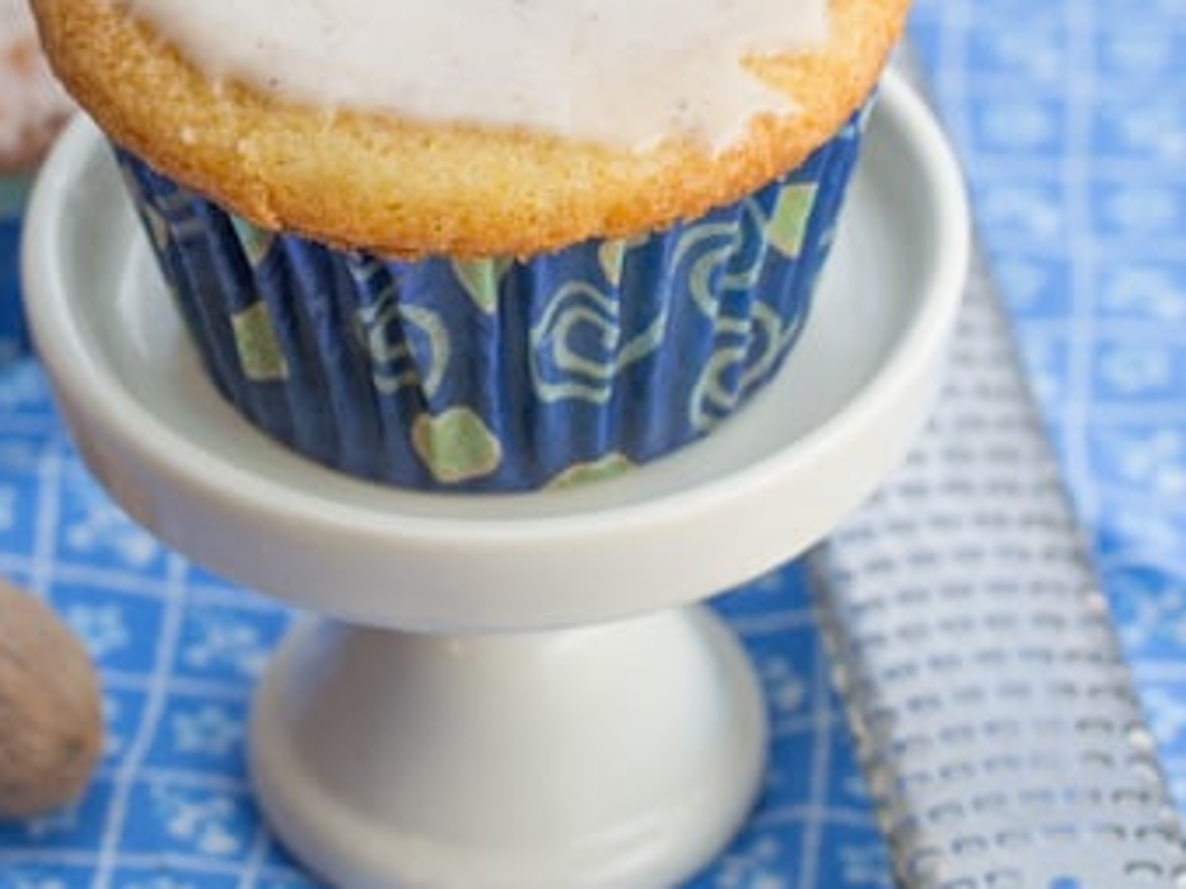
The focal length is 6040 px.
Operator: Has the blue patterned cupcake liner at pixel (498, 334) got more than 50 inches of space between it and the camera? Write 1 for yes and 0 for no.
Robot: 0
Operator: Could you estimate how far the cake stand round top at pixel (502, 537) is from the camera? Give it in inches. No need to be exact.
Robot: 19
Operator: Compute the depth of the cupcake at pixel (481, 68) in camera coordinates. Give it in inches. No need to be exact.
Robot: 19
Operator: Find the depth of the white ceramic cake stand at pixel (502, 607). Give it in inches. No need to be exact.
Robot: 19
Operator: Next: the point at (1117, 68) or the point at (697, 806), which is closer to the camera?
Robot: point at (697, 806)
